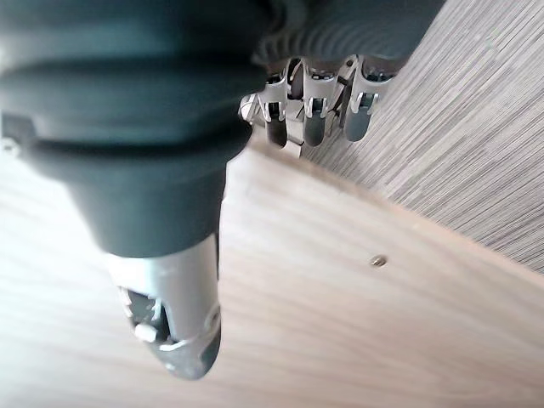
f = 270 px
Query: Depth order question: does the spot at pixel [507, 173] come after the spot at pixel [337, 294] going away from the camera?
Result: yes
